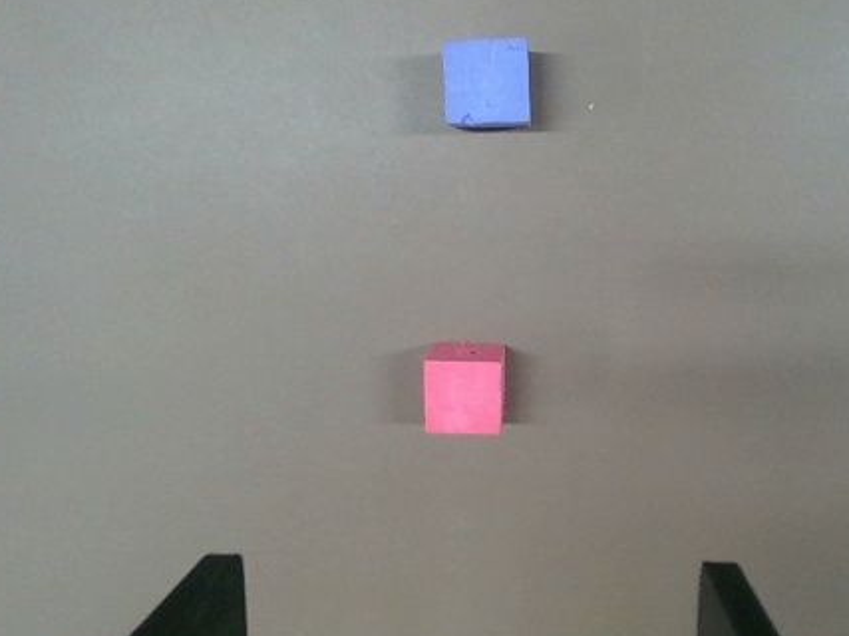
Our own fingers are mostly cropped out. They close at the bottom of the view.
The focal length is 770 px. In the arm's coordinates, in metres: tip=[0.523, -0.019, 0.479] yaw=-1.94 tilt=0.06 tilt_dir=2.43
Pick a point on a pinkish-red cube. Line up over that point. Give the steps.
Pinkish-red cube: pixel (464, 374)
Where the gripper would land: (521, 304)
Offset right in the picture ≈ -0.044 m
Offset up in the picture ≈ -0.047 m
Picture right, in the arm's axes = (cos(yaw), sin(yaw)) = (cos(-1.94), sin(-1.94)) = (-0.361, -0.933)
Picture up, in the arm's axes = (-sin(yaw), cos(yaw)) = (0.933, -0.361)
Move = offset right · picture right + offset up · picture up = -0.044 · (-0.361, -0.933) + (-0.047) · (0.933, -0.361) = (-0.028, 0.058) m
Goal = tip + move = (0.523, -0.019) + (-0.028, 0.058) = (0.495, 0.039) m
Length of the move = √((-0.028)² + 0.058²) = 0.064 m
Lined up to begin with (within 0.02 m)? 0.064 ≥ 0.02, so no
